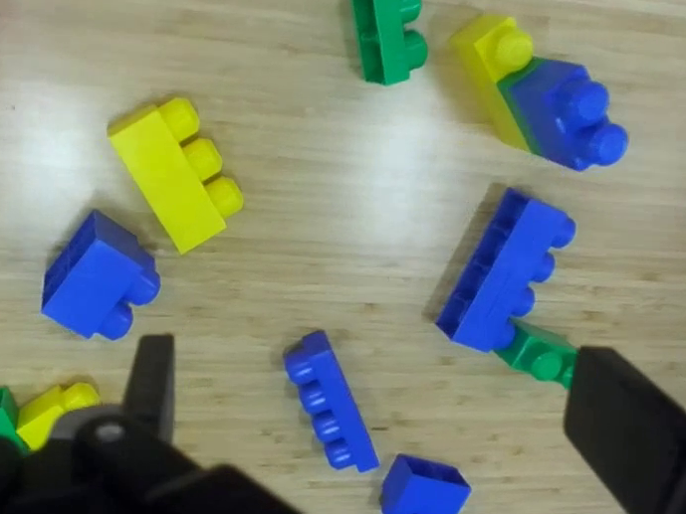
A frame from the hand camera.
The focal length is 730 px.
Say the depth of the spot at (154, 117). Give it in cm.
46.1 centimetres
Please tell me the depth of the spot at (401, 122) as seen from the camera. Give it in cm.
54.8 centimetres
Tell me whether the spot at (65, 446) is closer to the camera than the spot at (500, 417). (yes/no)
yes
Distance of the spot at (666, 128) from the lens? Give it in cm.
62.0 centimetres
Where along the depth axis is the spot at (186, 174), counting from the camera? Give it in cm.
48.0 centimetres
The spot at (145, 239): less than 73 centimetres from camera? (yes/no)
yes
